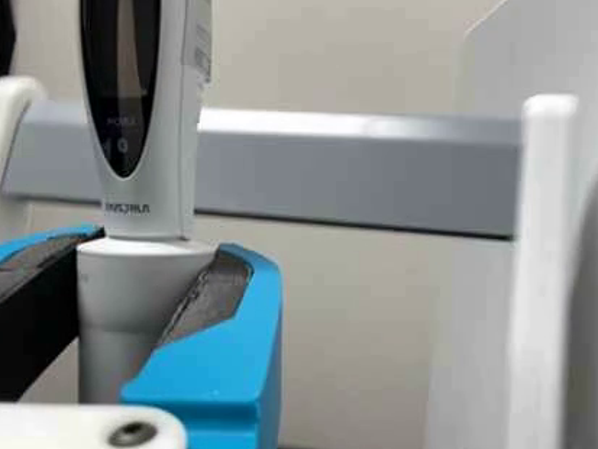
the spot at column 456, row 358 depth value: 490 mm
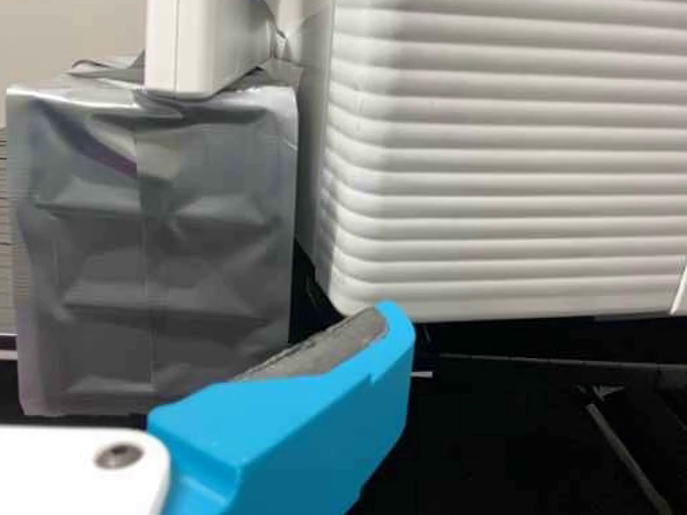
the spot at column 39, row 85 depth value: 179 mm
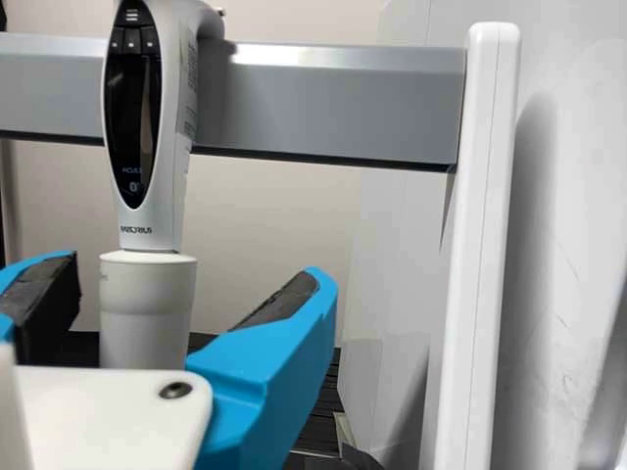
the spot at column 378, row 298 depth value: 395 mm
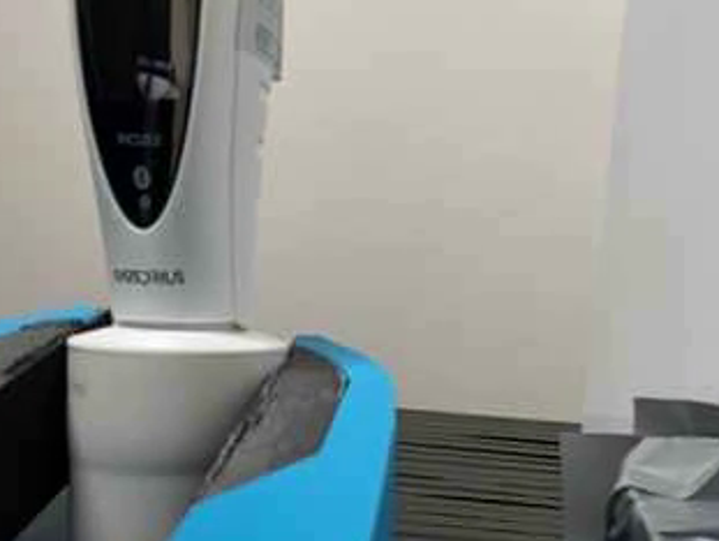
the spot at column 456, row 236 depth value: 910 mm
